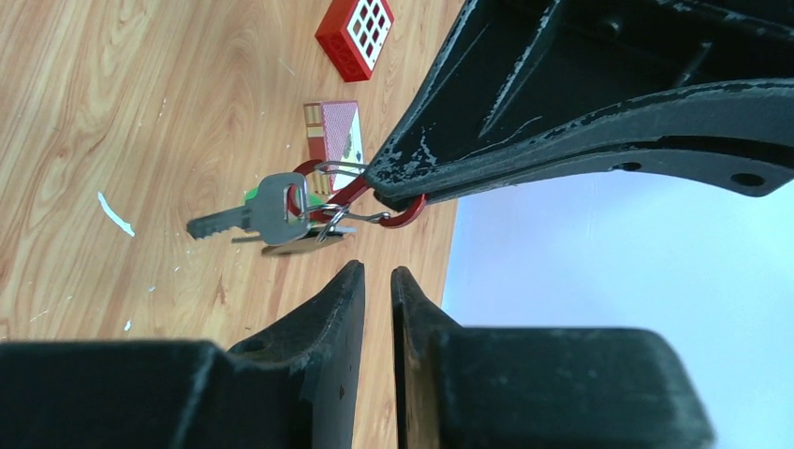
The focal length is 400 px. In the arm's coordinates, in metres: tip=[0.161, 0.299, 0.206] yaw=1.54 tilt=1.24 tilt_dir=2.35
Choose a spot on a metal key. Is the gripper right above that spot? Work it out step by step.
Metal key: at (260, 215)
Where the gripper would land: (95, 237)
Error right in the picture ≈ -0.029 m, ignoring height (the point only appears right of the landing spot because of the viewpoint)
Error up in the picture ≈ 0.022 m
Picture right, in the arm's axes = (cos(yaw), sin(yaw)) = (cos(1.54), sin(1.54)) = (0.031, 1.000)
Picture up, in the arm's axes = (-sin(yaw), cos(yaw)) = (-1.000, 0.031)
Move = error right × picture right + error up × picture up = -0.029 × (0.031, 1.000) + 0.022 × (-1.000, 0.031) = (-0.023, -0.028) m
Goal = tip + move = (0.161, 0.299) + (-0.023, -0.028) = (0.138, 0.271) m
Distance to move = √((-0.023)² + (-0.028)²) = 0.036 m
Lined up (within 0.02 m)? 0.036 ≥ 0.02, so no
